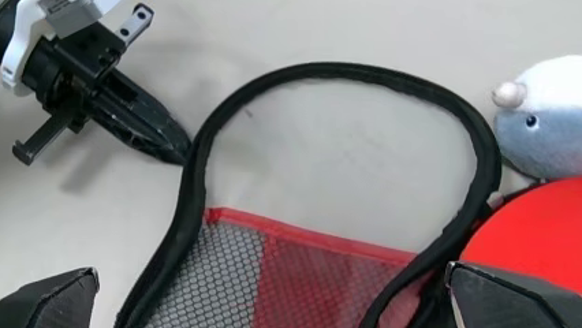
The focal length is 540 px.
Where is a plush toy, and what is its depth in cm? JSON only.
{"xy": [581, 114], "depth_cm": 27.4}
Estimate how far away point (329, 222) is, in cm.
30.3
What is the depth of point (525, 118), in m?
0.294
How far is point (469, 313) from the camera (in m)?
0.099
